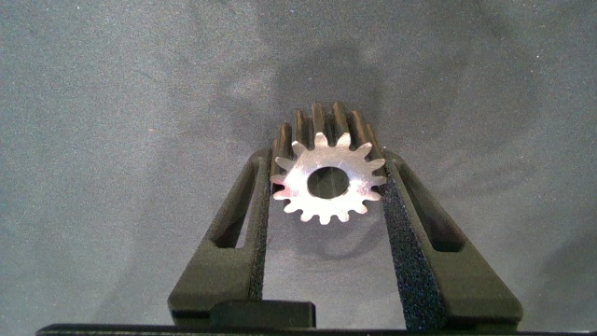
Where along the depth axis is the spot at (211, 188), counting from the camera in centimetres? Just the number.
14.1

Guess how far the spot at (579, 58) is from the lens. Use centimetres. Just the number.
10.7

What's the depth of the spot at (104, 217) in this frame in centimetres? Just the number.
15.2

